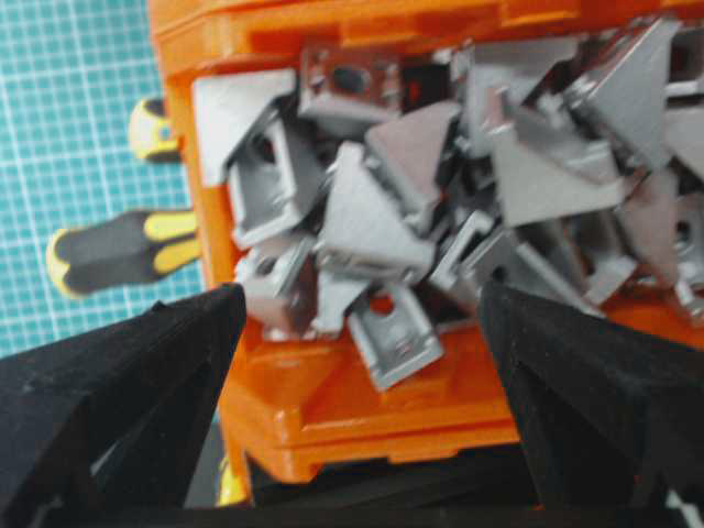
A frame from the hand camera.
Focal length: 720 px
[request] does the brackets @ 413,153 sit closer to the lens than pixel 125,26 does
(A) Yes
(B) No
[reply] A
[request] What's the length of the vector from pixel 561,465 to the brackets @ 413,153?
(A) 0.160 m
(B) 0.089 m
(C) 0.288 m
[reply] B
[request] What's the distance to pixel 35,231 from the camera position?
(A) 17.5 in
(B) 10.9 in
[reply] A
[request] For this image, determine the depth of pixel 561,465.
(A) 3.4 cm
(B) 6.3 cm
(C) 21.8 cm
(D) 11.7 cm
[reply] D
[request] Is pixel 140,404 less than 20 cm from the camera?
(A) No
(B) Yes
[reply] B
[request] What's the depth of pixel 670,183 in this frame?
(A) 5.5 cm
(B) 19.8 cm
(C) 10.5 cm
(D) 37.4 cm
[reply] B
